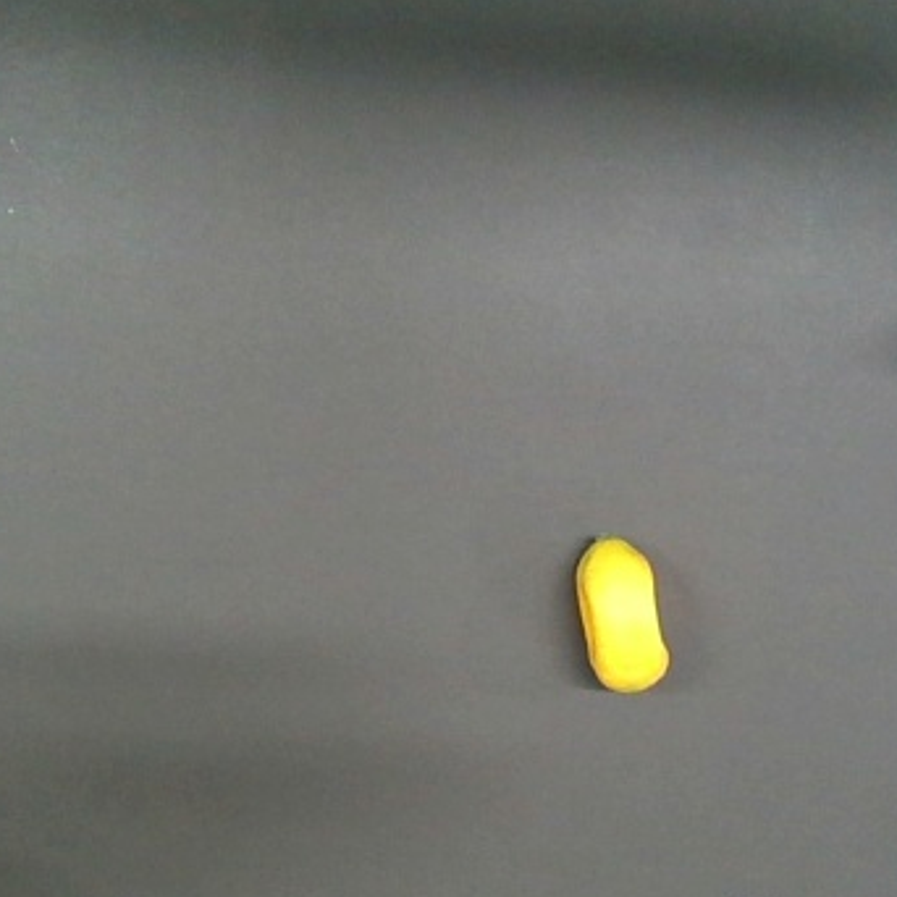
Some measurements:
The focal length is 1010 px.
The object referred to as the yellow fruit is roughly 8.5 centimeters long.
The physical width of the yellow fruit comes out to 3.8 centimeters.
The depth of the yellow fruit is 53.3 centimeters.
